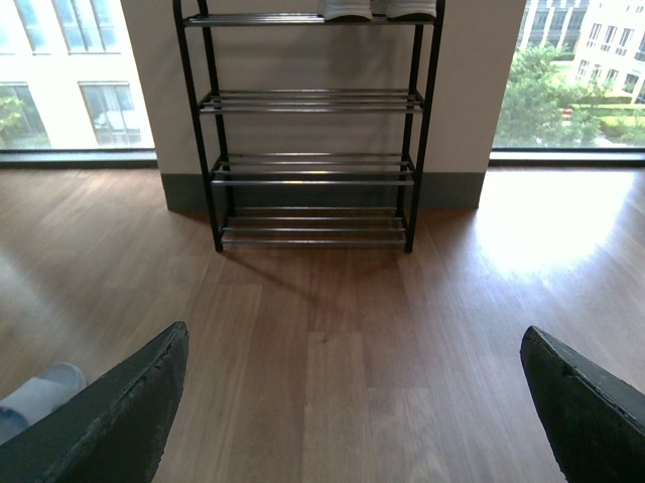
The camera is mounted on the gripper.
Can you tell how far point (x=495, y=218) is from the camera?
Approximately 120.5 cm
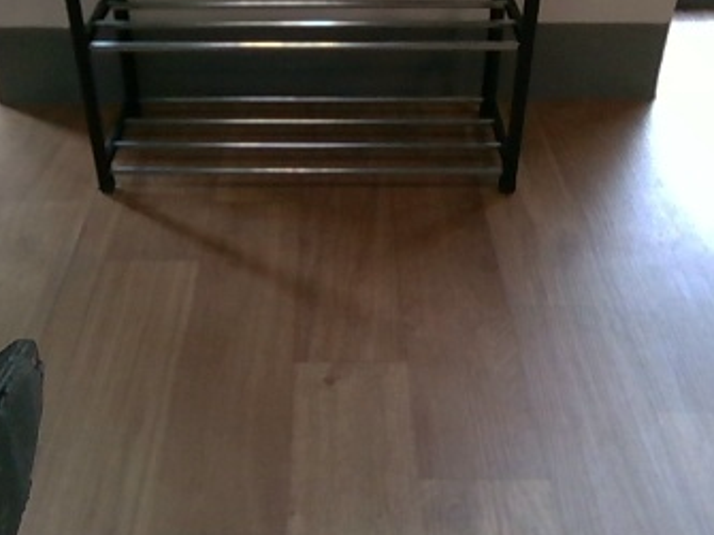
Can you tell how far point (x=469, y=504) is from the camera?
Approximately 71.3 cm
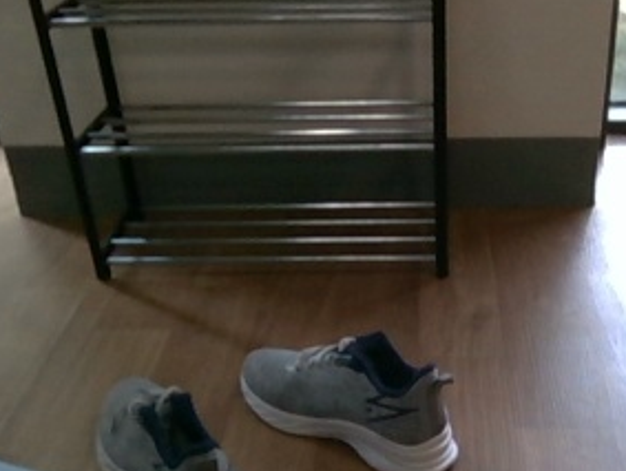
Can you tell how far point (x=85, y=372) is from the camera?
Approximately 105.9 cm
